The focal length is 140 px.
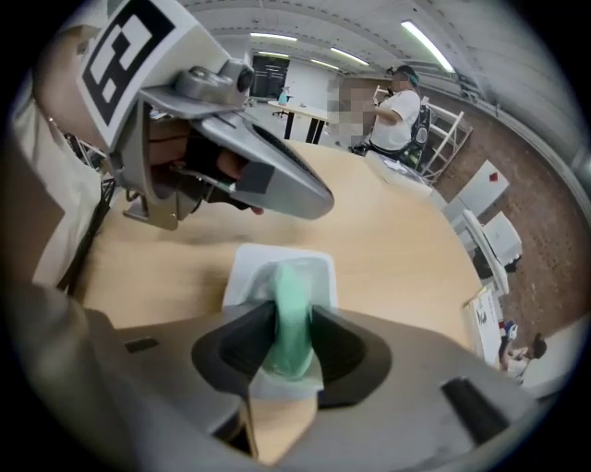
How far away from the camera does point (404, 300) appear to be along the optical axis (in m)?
0.176

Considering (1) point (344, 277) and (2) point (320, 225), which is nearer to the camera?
(1) point (344, 277)

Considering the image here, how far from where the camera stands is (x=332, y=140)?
3.159m

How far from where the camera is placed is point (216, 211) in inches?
8.07

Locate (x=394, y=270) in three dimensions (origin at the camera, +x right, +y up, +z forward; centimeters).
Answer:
(17.2, -6.2, 20.5)

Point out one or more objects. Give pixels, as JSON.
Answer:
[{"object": "white soap dish", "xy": [243, 274]}]

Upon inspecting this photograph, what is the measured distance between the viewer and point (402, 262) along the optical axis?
8.62 inches

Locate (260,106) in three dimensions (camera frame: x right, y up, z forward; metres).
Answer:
(-1.402, 5.375, 4.545)

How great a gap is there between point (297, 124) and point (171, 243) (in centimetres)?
448.1

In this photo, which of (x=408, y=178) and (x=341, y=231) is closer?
(x=341, y=231)

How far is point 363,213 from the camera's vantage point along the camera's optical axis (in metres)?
0.273

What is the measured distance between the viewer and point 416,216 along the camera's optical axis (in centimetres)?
32.9

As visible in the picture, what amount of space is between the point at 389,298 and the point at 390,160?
48.2cm

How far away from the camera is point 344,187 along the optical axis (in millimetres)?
317

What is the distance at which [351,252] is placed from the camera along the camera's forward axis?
8.24 inches

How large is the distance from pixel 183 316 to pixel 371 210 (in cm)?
36.8

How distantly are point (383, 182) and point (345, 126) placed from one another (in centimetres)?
413.6

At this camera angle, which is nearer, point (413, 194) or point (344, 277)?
point (344, 277)
